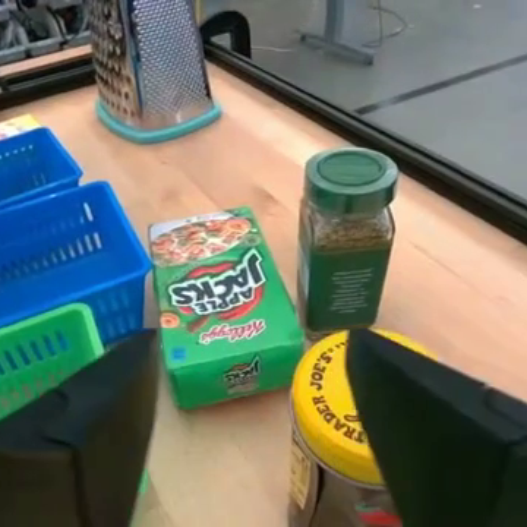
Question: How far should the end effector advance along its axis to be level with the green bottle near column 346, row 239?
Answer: around 13.1 centimetres

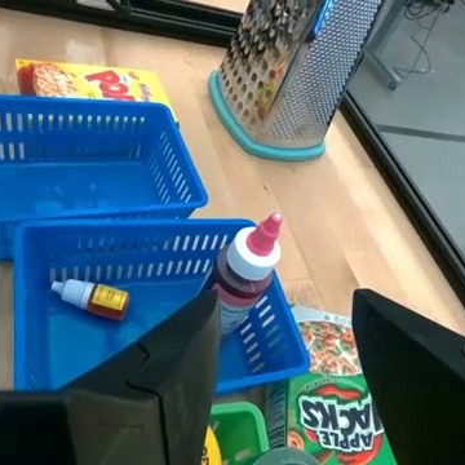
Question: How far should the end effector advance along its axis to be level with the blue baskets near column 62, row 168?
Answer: around 23.5 centimetres

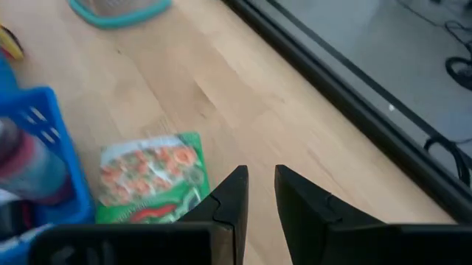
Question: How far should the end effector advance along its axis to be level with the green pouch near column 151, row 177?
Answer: around 4.4 centimetres

